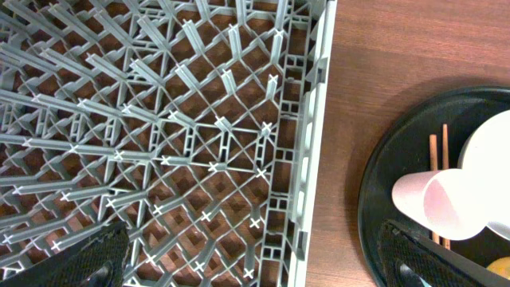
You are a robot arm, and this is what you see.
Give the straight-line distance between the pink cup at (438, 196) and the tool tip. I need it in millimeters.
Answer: Approx. 287 millimeters
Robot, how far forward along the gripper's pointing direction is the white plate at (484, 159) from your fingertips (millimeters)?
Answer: Approx. 250 millimeters
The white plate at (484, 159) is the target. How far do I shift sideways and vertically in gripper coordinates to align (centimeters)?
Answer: 32.8 centimeters to the right and 10.9 centimeters down
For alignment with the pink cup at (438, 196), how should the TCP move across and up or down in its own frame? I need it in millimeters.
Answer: 208 millimeters to the right and 109 millimeters down
